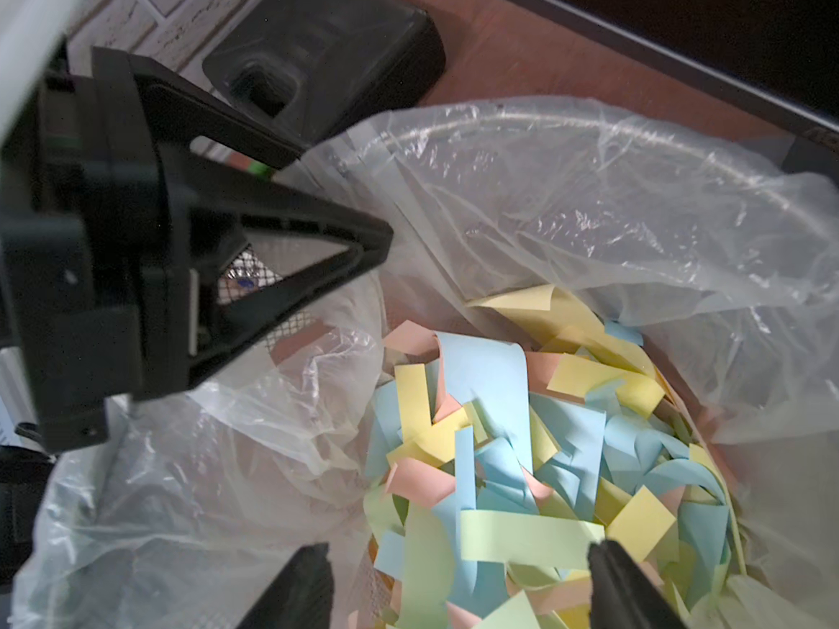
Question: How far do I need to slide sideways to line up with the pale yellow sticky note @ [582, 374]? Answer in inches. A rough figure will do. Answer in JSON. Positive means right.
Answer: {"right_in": 2}

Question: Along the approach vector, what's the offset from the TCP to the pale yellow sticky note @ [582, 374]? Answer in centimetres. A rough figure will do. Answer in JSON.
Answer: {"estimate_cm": 13}

